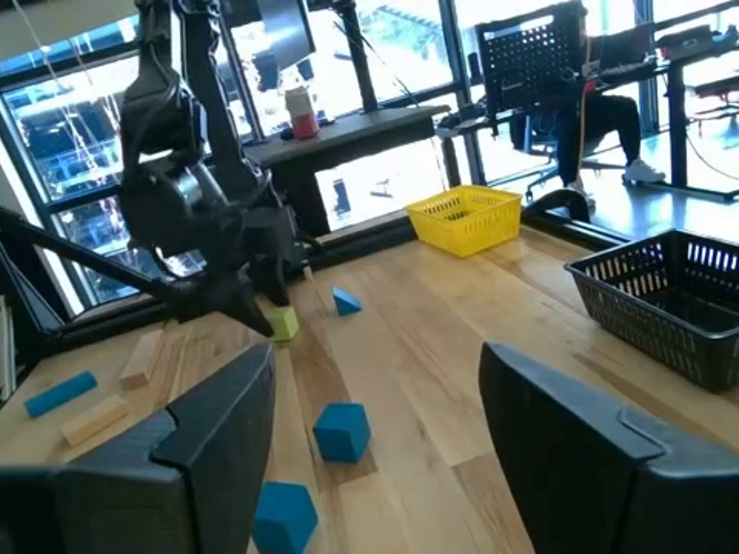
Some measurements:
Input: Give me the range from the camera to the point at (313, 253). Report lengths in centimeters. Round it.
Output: About 80 cm.
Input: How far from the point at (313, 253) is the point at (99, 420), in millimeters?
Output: Just about 408 mm.
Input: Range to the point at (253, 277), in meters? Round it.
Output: 0.53 m, roughly.
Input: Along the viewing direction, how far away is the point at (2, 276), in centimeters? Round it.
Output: Looks like 64 cm.
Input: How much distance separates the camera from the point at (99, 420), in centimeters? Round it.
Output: Maybe 48 cm.
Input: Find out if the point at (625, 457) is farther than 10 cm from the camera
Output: no
